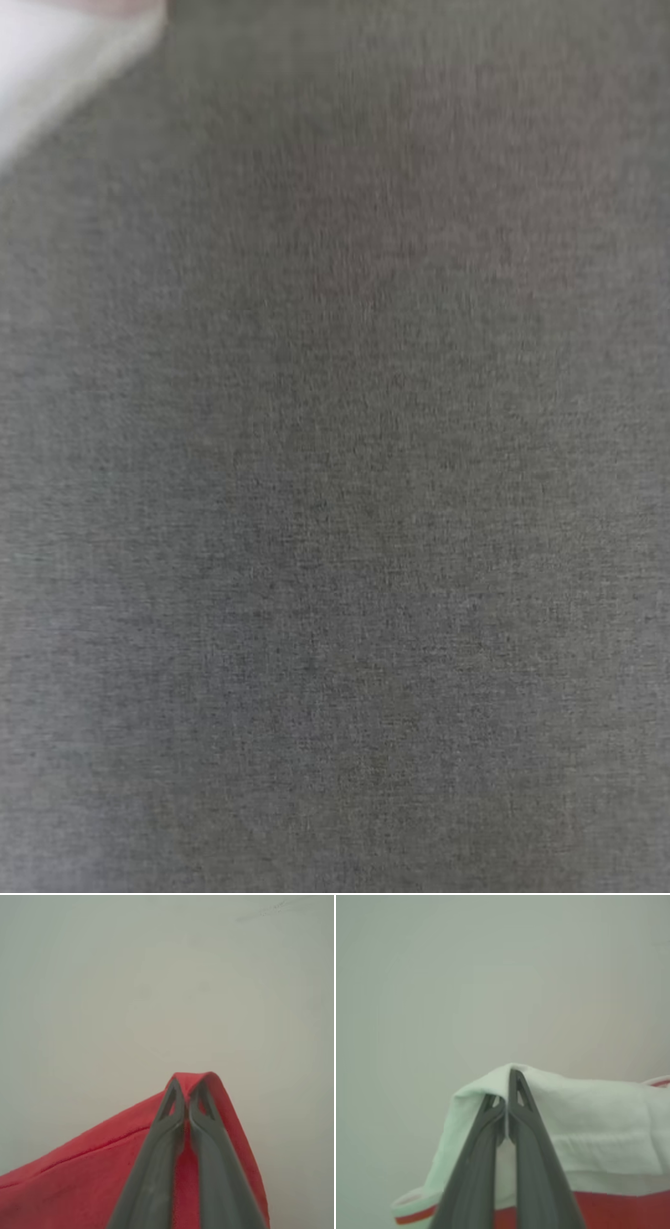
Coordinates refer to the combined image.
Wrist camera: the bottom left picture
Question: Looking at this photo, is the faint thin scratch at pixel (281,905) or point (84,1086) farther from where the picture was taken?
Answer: point (84,1086)

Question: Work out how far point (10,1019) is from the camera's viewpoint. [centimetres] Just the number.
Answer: 41.4

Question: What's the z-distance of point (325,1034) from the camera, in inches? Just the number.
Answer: 10.7

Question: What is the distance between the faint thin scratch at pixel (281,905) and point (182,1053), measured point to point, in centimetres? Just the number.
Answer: 22.9

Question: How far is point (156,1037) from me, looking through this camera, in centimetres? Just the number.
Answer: 34.7

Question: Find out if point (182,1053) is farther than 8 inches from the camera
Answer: Yep

